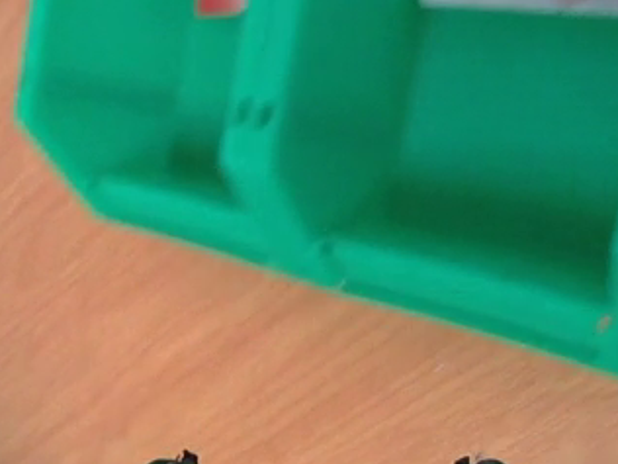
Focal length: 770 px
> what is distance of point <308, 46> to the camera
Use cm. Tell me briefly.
Looks like 23.2 cm.
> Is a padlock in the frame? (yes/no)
no
